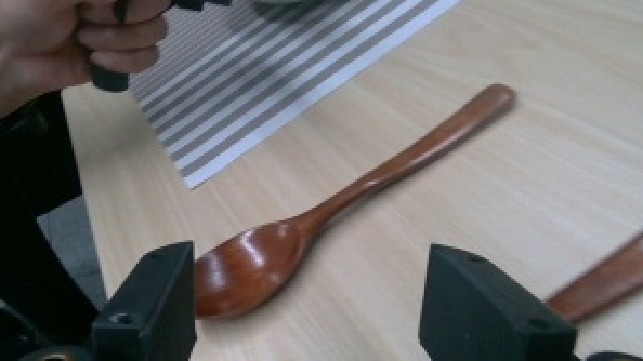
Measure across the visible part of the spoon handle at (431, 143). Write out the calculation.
Actual size ≈ 11.1 cm
Endpoints: (313, 224), (512, 89)
Size in pixels = sqrt((512 - 313)^2 + (224 - 89)^2) = 240 px
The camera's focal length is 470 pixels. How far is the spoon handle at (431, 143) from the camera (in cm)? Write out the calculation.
Depth = focal length * actual size / size in pixels = 470 * 11.1 / 240 = 21.7 cm
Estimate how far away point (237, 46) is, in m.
0.38
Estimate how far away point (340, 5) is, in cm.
34.8
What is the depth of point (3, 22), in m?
0.27
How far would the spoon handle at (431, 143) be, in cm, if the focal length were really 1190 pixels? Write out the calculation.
Depth = focal length * actual size / size in pixels = 1190 * 11.1 / 240 = 55.0 cm
